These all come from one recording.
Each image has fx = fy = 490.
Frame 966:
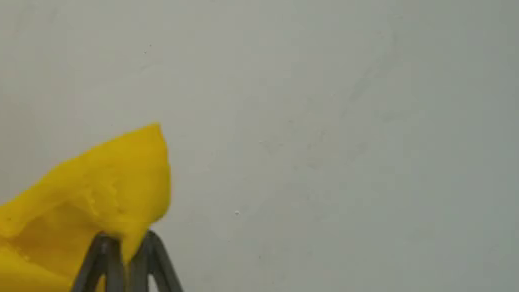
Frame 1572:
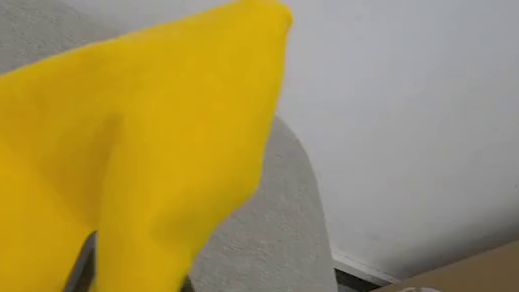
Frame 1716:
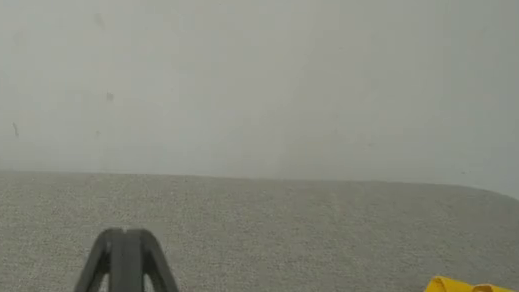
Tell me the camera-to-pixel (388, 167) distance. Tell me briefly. Around 0.67 m.
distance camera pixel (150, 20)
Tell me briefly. 0.55 m from the camera.
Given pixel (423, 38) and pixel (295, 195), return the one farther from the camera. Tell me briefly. Pixel (423, 38) is deeper.
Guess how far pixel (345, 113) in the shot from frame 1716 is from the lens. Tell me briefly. It's 0.63 m away.
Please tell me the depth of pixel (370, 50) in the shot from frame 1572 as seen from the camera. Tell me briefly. The depth is 0.59 m.
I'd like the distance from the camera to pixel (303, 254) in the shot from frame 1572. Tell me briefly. 0.39 m or so.
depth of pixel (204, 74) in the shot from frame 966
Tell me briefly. Looks like 0.34 m.
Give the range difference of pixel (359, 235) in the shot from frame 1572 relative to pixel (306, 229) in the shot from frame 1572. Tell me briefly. 0.45 m more distance.
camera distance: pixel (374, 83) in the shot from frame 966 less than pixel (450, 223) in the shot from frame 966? Yes
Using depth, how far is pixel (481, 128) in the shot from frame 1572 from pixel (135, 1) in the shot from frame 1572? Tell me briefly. I'd say 0.45 m.
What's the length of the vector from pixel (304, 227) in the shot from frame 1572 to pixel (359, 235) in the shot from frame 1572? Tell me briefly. About 0.48 m apart.
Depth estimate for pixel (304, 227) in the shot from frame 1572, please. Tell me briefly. Somewhere near 0.41 m.
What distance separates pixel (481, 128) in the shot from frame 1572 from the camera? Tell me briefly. Pixel (481, 128) in the shot from frame 1572 sits about 0.69 m away.
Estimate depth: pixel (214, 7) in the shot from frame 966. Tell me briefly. Close to 0.32 m.
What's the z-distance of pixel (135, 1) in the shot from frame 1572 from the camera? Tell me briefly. About 0.51 m from the camera.
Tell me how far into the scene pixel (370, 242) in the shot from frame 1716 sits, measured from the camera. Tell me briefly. That's 0.41 m.
